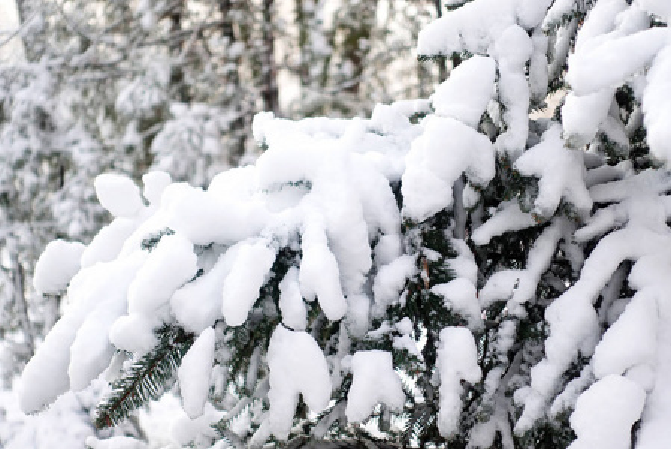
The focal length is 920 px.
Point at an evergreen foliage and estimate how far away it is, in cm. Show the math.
Pixel: (145, 377)
Endpoints: (97, 427), (187, 333)
Span in the image = sqrt((187 - 97)^2 + (427 - 333)^2) = 130 px
Actual span ≈ 13.5 cm
Depth = focal length * actual span / span in the image = 920 * 13.5 / 130 = 95.5 cm
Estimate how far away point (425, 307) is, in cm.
100.9
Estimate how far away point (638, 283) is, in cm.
95.8
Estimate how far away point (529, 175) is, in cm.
97.7
